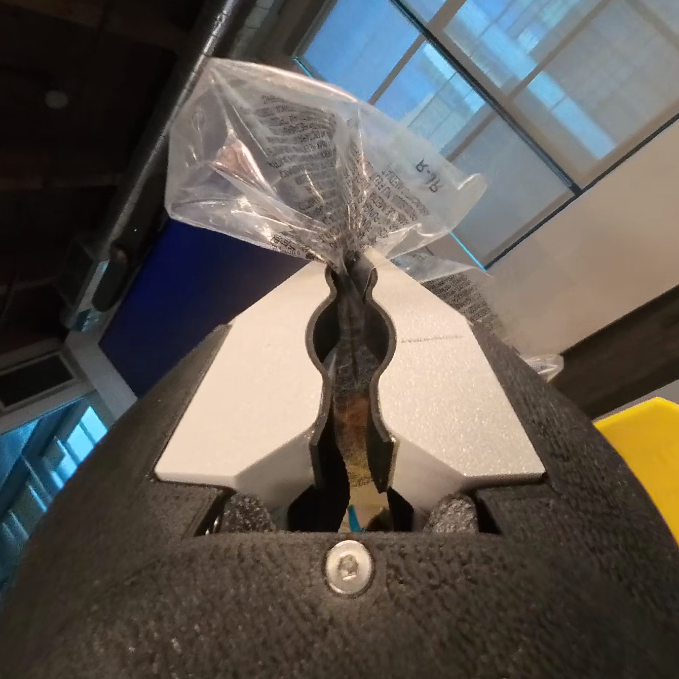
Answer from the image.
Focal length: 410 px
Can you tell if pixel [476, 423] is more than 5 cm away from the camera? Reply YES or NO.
YES
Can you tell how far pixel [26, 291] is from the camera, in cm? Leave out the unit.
393
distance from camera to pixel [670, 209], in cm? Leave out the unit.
200
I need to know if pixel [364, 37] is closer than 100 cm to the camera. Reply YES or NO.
NO
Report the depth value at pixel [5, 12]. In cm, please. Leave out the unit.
198
